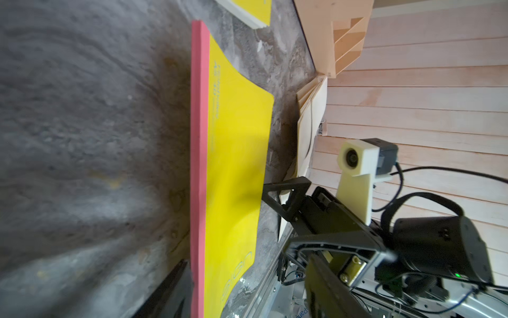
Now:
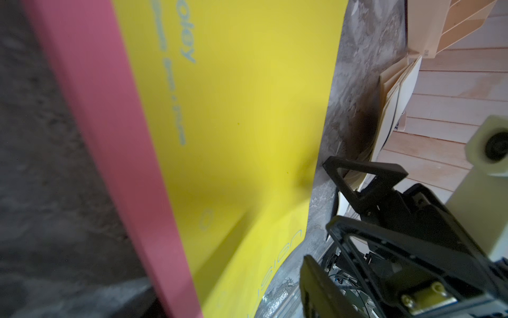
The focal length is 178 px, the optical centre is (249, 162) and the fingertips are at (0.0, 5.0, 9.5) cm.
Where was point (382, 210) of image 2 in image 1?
[303, 213]
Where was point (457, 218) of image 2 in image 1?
[345, 205]
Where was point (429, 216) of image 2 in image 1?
[333, 210]
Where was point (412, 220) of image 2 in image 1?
[325, 216]
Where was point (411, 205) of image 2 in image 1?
[319, 204]
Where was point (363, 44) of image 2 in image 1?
[274, 72]
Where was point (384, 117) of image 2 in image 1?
[300, 128]
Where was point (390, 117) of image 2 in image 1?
[307, 127]
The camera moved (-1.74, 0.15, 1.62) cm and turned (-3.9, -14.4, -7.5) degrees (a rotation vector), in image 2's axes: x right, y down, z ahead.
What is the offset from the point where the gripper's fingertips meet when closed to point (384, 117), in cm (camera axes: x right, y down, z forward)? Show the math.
Match in image 1: (300, 128)
Lens distortion: small
With the camera's turn undone = (300, 128) rotated by (3.9, 14.4, 7.5) degrees = (360, 122)
Parallax in x = 360 - 384 = -24 px
Pixels from centre = 360 - 249 = 111 px
Depth = (focal length · move right - pixels from centre · move ahead) / parallax = (178 · (-1.74) - 111 · 1.62) / (-24) = (-309.72 - 179.82) / (-24) = -489.54 / (-24) = 20.4 cm
Right of the camera ≈ 15.6 cm
Down from the camera ≈ -4.9 cm
From the fingertips = (right, down, depth) - fingertips = (15.6, -4.9, 20.4) - (0.0, 5.0, 9.5) = (15.6, -9.9, 10.9) cm
If I closed now, would that point be between the fingertips? no
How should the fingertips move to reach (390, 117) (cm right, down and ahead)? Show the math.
Match in image 1: (307, 127)
Lens distortion: small
With the camera's turn undone = (307, 127) rotated by (3.9, 14.4, 7.5) degrees = (369, 121)
Parallax in x = 369 - 390 = -21 px
Pixels from centre = 369 - 249 = 120 px
Depth = (focal length · move right - pixels from centre · move ahead) / parallax = (178 · (-1.74) - 120 · 1.62) / (-21) = (-309.72 - 194.4) / (-21) = -504.12 / (-21) = 24.0 cm
Right of the camera ≈ 19.0 cm
Down from the camera ≈ -5.7 cm
From the fingertips = (right, down, depth) - fingertips = (19.0, -5.7, 24.0) - (0.0, 5.0, 9.5) = (19.0, -10.7, 14.5) cm
If I closed now, would that point be between the fingertips? no
